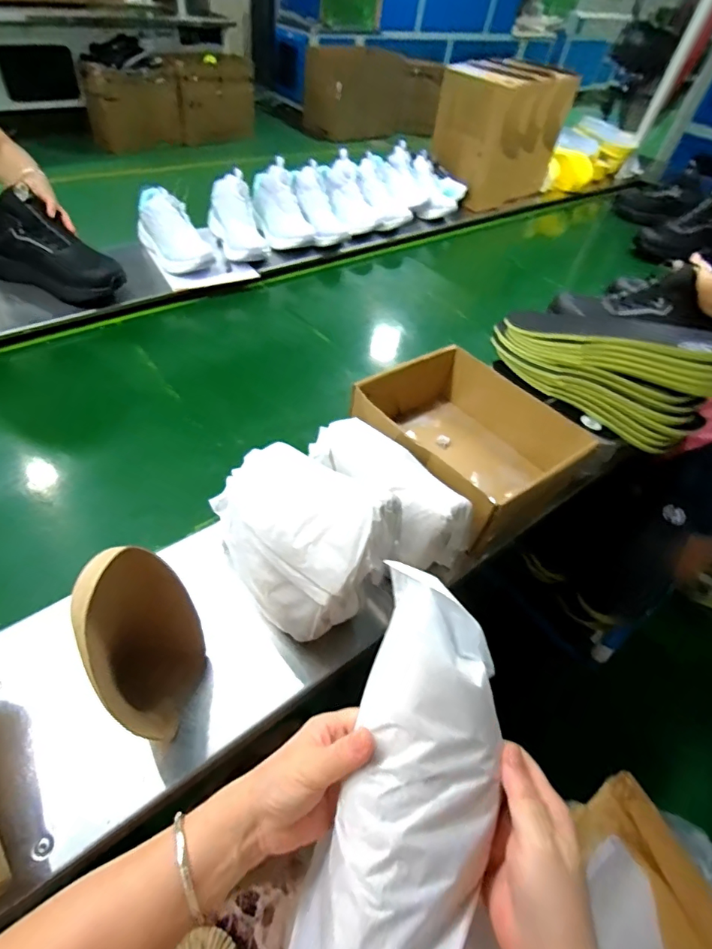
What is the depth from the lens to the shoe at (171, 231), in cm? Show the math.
Opposite edges: (143, 188), (200, 271)
Physical size across the view ≈ 21.8 cm
Size in pixels = sqrt((200 - 143)^2 + (271 - 188)^2) = 101 px
Focal length ≈ 470 px
Depth = focal length * physical size / size in pixels = 470 * 21.8 / 101 = 101.4 cm
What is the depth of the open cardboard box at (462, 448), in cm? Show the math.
Opposite edges: (405, 361), (536, 516)
Physical size across the view ≈ 29.5 cm
Size in pixels = sqrt((536 - 405)^2 + (516 - 361)^2) = 203 px
Depth = focal length * physical size / size in pixels = 470 * 29.5 / 203 = 68.3 cm
